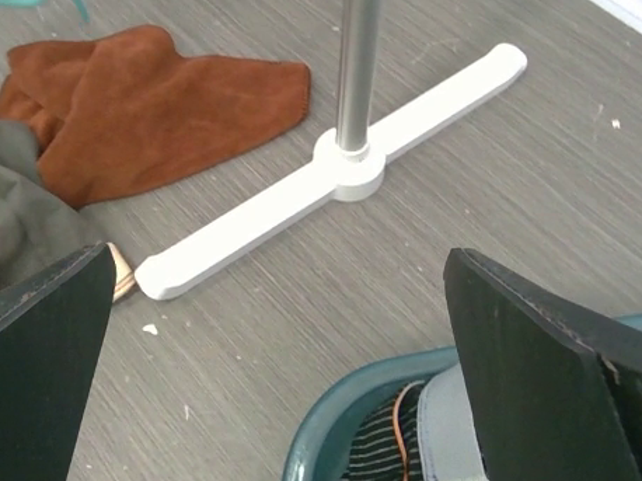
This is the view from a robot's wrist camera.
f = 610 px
Prompt: In a list sorted by increasing x-coordinate, would an object exactly at the image centre come after or before the grey waistband near (453, 467)?
Response: before

Prompt: To keep the rust-brown cloth near (139, 112) in view, which half of the photo should you cover, the right or left?
Response: right

Prompt: Would turning the camera to the left make the rust-brown cloth near (139, 112) drift toward the edge of the frame?
Response: no

Prompt: If the gripper and the grey waistband near (453, 467) were listed in the camera's left-to-right order, would the grey waistband near (453, 467) come first?
Response: no

